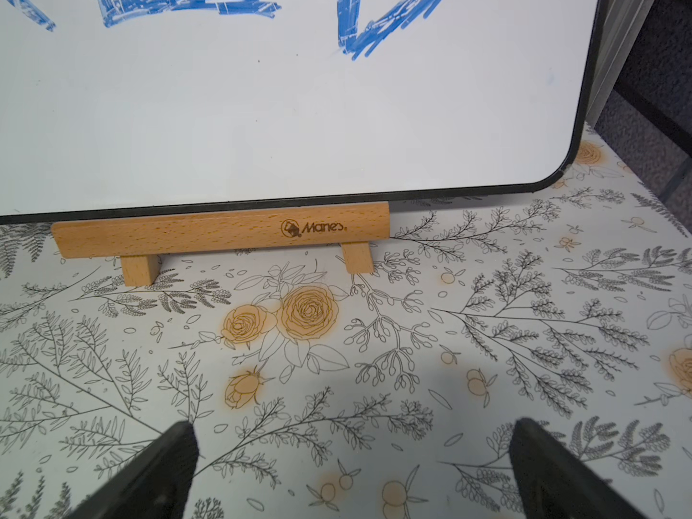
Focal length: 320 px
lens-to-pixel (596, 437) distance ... 154 millimetres
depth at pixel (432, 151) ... 190 millimetres
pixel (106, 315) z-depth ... 214 millimetres
